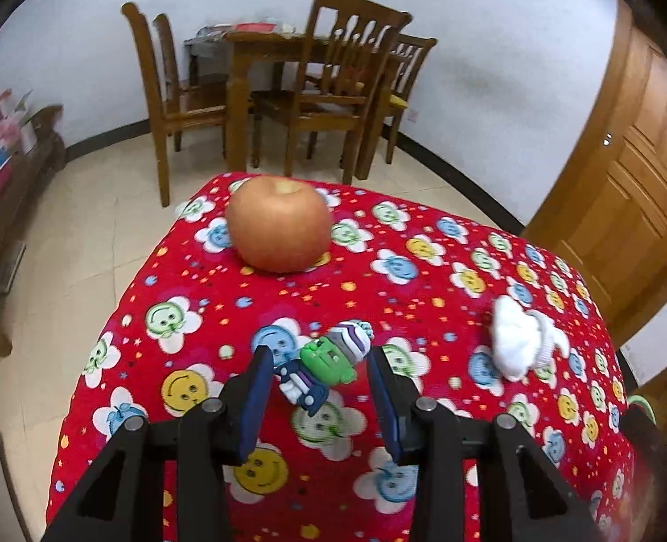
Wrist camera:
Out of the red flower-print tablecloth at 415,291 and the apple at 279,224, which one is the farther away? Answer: The red flower-print tablecloth
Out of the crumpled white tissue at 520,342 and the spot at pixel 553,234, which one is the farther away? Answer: The spot at pixel 553,234
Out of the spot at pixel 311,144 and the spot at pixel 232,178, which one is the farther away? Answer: The spot at pixel 311,144
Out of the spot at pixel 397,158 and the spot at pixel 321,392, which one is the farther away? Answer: The spot at pixel 397,158
